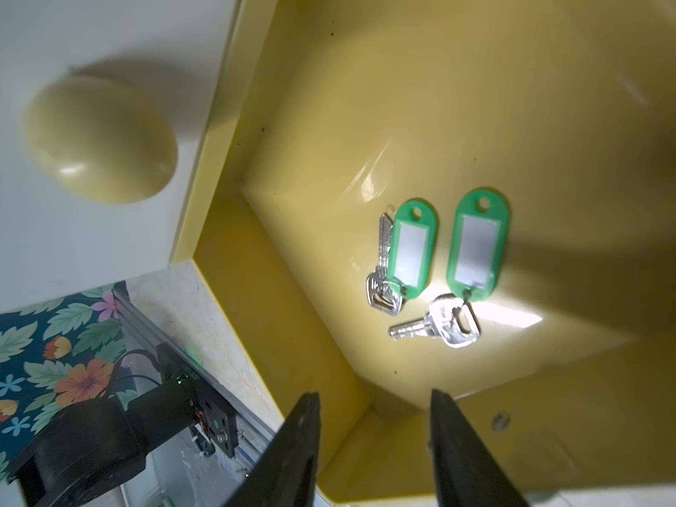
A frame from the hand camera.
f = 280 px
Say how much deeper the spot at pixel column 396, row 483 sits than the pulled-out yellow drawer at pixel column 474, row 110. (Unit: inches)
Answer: 0.8 inches
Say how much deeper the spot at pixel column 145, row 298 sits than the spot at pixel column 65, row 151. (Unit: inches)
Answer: 16.4 inches
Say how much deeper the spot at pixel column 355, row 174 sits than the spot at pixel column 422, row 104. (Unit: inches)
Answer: 1.3 inches
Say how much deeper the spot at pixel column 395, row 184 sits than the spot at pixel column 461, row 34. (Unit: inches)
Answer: 1.4 inches
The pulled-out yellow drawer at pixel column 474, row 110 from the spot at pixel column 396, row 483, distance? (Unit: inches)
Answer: 6.2 inches
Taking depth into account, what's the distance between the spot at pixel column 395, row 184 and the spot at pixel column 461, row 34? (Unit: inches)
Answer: 2.5 inches
